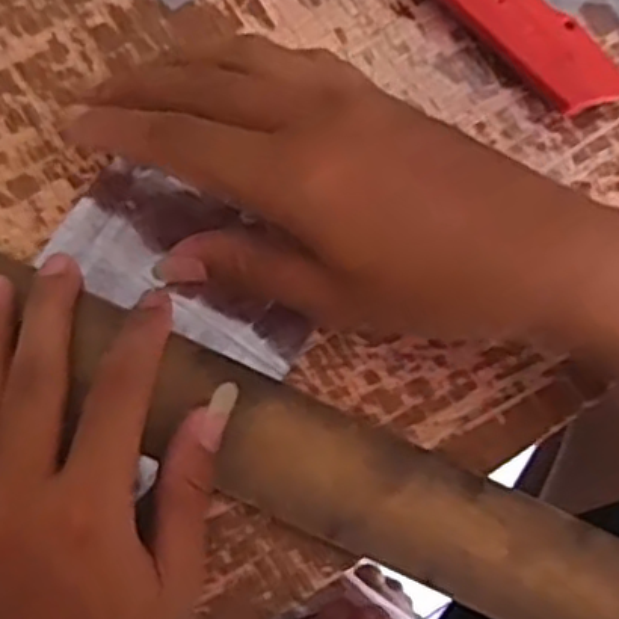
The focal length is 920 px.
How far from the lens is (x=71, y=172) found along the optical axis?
363mm

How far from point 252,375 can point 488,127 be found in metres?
0.145

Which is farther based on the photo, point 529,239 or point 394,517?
point 394,517

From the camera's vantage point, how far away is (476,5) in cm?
39.0

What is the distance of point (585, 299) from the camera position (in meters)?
0.302

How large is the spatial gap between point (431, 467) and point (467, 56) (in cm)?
17.5

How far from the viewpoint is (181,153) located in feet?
1.027

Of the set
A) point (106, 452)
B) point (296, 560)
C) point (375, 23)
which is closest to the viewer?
point (106, 452)

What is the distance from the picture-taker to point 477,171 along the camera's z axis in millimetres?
305

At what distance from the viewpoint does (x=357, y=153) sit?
30.1 cm

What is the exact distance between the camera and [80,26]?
379mm

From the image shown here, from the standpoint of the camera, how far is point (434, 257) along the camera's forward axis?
29.9cm

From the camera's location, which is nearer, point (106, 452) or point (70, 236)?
point (106, 452)

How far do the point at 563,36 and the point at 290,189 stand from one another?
0.157 metres

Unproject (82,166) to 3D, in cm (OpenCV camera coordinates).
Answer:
(-9.2, -5.7, 36.4)

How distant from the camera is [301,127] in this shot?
0.308m

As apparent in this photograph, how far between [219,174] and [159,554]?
130 mm

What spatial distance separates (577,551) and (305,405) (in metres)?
0.117

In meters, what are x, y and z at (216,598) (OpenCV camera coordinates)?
(-0.034, 0.107, 0.332)

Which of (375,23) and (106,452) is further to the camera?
(375,23)

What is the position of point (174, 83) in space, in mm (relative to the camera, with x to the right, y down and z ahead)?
(-49, -82, 333)

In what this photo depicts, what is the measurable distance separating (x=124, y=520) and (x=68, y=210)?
0.440ft

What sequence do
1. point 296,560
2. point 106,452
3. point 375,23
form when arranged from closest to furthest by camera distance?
point 106,452
point 296,560
point 375,23
